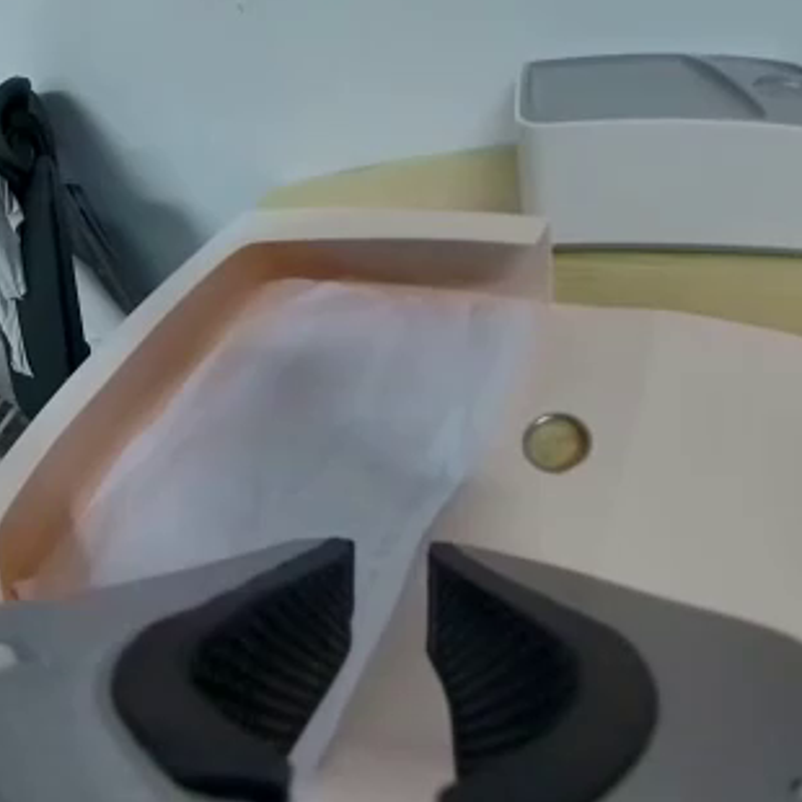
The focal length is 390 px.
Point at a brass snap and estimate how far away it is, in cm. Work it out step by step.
Location: (554, 441)
Opposite edges: (523, 442), (591, 442)
Size in pixels = 591 − 523 = 68 px
Real size ≈ 3.0 cm
Distance from the camera = focal length × real size ÷ size in pixels = 390 × 3.0 ÷ 68 = 17.2 cm
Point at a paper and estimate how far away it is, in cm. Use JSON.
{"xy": [288, 441], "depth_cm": 20.6}
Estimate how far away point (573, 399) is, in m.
0.176
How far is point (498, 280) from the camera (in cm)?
21.7
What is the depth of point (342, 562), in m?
0.097
